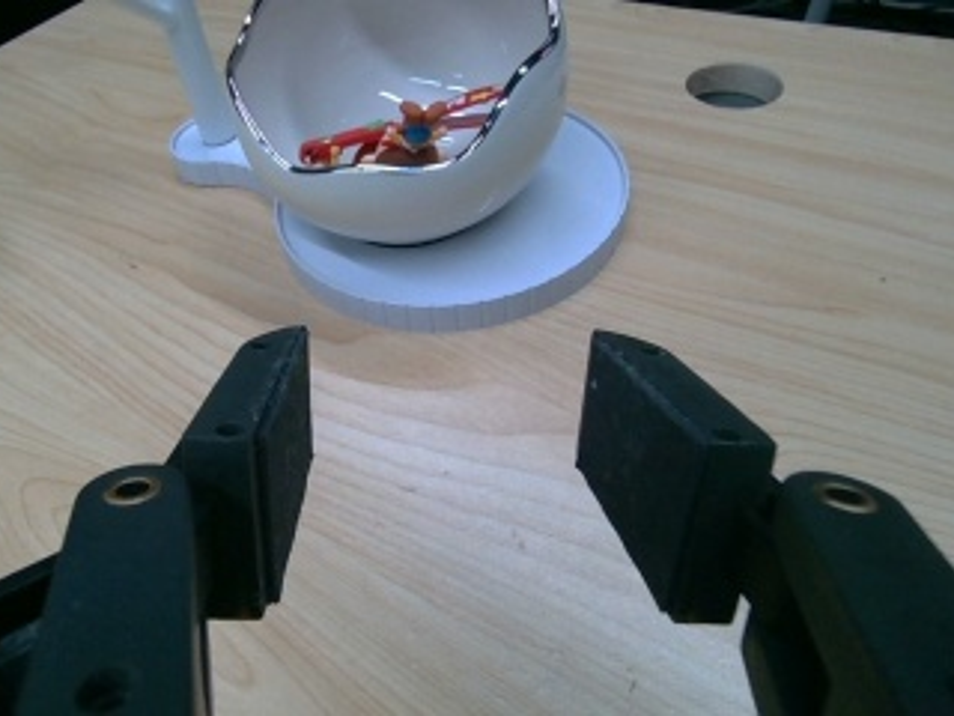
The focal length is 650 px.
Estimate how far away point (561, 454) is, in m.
0.226
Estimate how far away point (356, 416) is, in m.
0.250
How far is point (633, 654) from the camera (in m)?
0.183
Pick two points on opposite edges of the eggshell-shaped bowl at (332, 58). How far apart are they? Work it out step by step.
Real size ≈ 12.0 cm
Opposite edges: (239, 122), (558, 122)
Apparent size = 558 − 239 = 319 px
